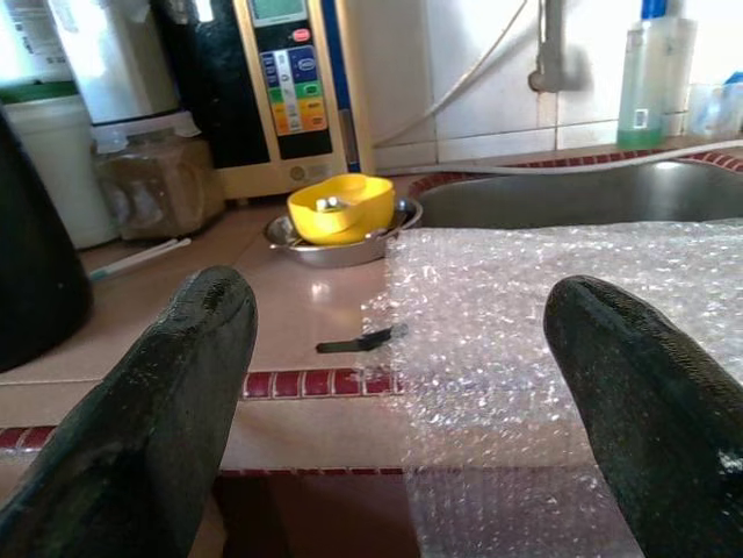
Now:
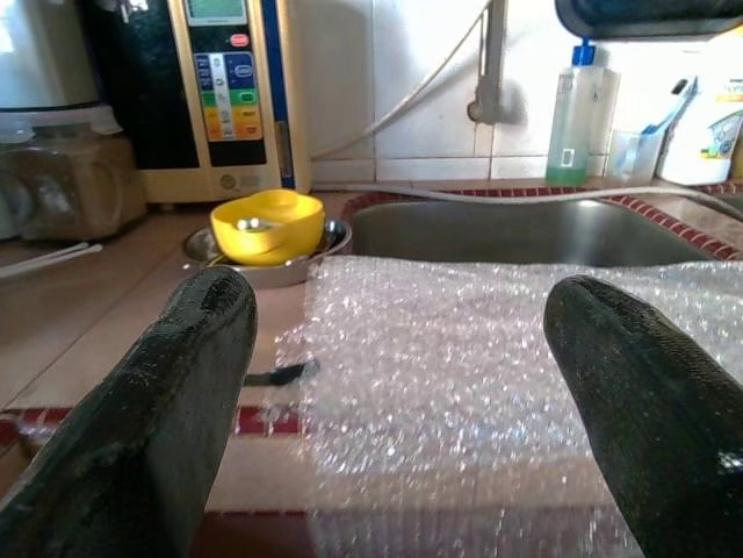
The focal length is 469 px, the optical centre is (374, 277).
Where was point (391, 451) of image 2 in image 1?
[483, 403]
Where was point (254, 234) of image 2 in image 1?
[331, 214]
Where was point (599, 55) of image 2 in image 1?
[672, 4]
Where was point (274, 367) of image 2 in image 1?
[362, 334]
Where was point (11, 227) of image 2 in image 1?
[112, 229]
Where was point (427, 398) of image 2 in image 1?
[515, 351]
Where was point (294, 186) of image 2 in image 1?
[360, 171]
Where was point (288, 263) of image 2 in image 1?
[367, 237]
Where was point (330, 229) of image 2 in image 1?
[400, 208]
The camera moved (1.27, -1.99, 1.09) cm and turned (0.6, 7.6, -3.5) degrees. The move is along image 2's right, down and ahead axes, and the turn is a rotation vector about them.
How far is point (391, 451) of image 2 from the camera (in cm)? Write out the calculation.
In image 1: (483, 403)
Lens distortion: small
With the camera's turn undone = (483, 403) rotated by (-0.6, -7.6, 3.5) degrees = (411, 410)
Parallax in y = 410 - 451 = -41 px
Pixels from centre = 410 - 277 = 133 px
Depth = (focal length · move down - pixels from centre · move ahead) / parallax = (469 · (-1.99) - 133 · 1.09) / (-41) = (-933.31 - 144.97) / (-41) = -1078.28 / (-41) = 26.3 cm
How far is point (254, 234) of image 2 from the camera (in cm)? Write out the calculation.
In image 1: (331, 214)
Lens distortion: small
With the camera's turn undone = (331, 214) rotated by (-0.6, -7.6, 3.5) degrees = (271, 213)
Parallax in y = 213 - 234 = -21 px
Pixels from centre = 213 - 277 = -64 px
Depth = (focal length · move down - pixels from centre · move ahead) / parallax = (469 · (-1.99) - (-64) · 1.09) / (-21) = (-933.31 - (-69.76)) / (-21) = -863.55 / (-21) = 41.1 cm
